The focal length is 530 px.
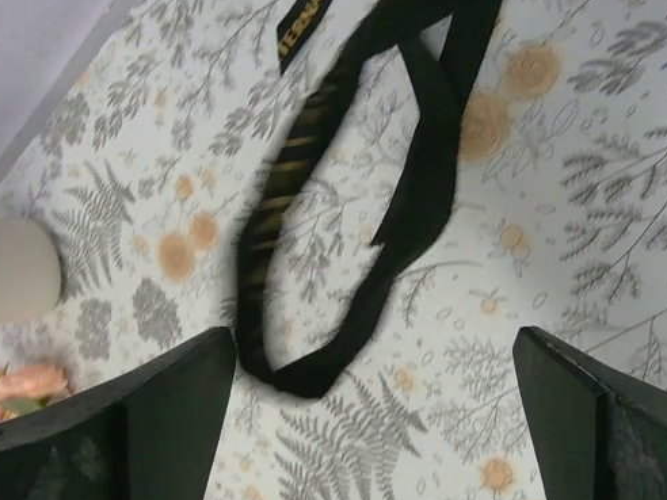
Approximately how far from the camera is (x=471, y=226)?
30.3cm

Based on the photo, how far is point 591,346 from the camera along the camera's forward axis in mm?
275

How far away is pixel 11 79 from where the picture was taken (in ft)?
1.571

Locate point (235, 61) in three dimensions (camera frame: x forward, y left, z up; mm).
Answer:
(381, 68, 131)

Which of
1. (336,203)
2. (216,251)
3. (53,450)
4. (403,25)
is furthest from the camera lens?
(216,251)

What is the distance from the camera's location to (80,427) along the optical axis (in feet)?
0.265

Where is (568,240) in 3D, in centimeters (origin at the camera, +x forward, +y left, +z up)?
(27.5, -12.6, 0.5)

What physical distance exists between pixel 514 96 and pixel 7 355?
23.21 inches

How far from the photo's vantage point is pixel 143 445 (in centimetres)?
9.5

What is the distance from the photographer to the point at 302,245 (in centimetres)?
37.0

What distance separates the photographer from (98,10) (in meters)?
0.446

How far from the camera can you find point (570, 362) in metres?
0.106

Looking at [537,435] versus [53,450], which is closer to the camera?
[53,450]

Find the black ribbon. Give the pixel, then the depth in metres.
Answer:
[412, 201], 0.320 metres

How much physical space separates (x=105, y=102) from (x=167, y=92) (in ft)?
0.245

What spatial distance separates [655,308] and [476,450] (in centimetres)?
13.7

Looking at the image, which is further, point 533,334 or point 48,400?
point 48,400

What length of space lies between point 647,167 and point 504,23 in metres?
0.106
